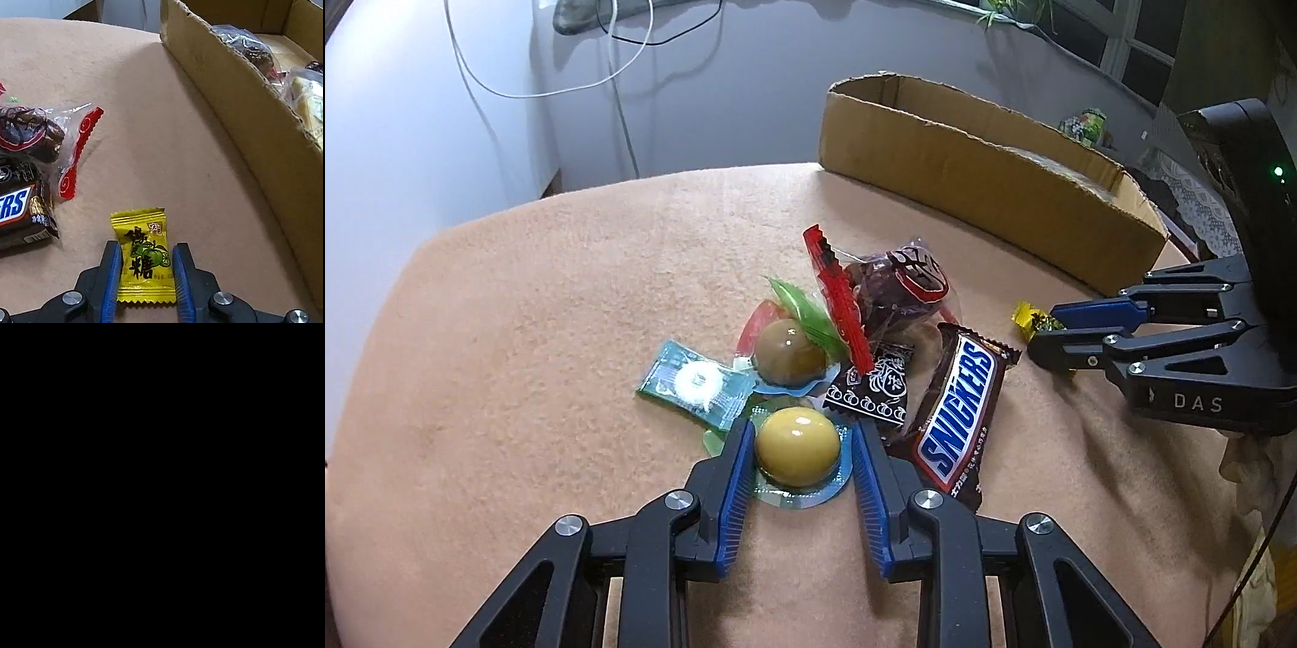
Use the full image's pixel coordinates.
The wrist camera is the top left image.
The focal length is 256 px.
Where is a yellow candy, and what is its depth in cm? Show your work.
Pixel: (144, 255)
Edge pixels: (139, 209), (147, 303)
Size in the image = √((147 − 139)² + (303 − 209)²) = 94 px
Actual size ≈ 4.6 cm
Depth = focal length × actual size / size in the image = 256 × 4.6 / 94 = 12.5 cm
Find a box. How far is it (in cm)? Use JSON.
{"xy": [246, 123], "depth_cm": 12.7}
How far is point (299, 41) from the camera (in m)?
0.211
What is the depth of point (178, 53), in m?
0.180
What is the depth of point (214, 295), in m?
0.079
